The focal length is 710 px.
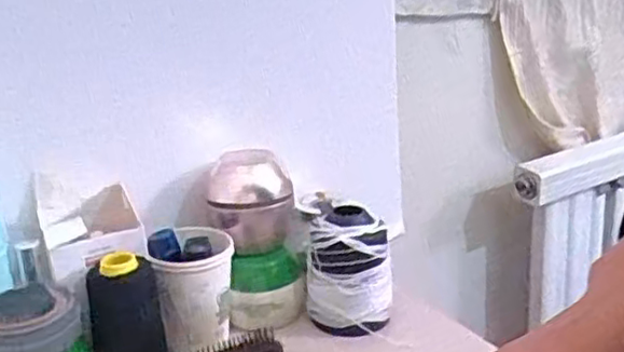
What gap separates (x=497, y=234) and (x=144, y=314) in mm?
604

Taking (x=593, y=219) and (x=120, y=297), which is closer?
(x=120, y=297)

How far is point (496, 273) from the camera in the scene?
1.04m

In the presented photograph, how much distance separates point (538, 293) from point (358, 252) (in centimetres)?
50.5

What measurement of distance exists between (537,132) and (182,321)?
0.62m

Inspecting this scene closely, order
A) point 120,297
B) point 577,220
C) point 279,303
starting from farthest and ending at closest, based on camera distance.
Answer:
point 577,220, point 279,303, point 120,297

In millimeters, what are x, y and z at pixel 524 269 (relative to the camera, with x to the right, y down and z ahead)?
(307, 135, 1050)

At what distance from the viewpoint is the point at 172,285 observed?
0.56 meters

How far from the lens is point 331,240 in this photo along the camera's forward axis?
1.917 ft

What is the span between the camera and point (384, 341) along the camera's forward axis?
596mm

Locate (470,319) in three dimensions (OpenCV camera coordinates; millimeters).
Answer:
(226, 204, 1035)

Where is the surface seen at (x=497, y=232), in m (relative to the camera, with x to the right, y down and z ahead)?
(0.263, 0.080, 1.030)

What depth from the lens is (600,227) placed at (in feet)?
3.26

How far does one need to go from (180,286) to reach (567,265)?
24.68 inches

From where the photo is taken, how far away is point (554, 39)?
96.0cm

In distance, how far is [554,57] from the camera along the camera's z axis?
3.188 feet

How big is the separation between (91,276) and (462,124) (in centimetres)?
57.7

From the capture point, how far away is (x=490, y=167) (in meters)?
1.00

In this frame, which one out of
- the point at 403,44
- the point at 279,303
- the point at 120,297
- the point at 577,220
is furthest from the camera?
the point at 577,220

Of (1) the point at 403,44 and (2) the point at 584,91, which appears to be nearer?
(1) the point at 403,44

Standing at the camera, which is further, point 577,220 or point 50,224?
point 577,220

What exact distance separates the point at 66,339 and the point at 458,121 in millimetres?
615

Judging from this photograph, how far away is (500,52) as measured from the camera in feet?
3.04
